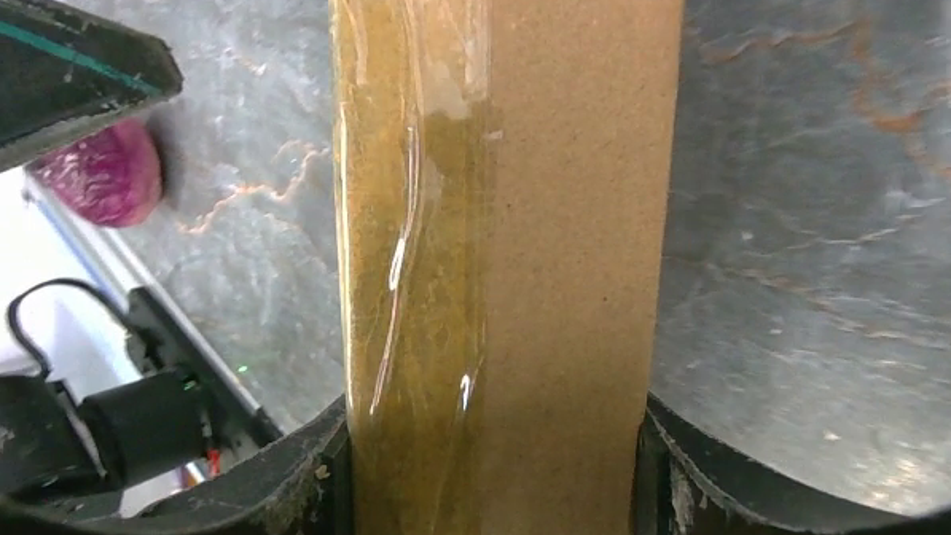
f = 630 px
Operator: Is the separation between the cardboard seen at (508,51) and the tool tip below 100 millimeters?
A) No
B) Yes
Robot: B) Yes
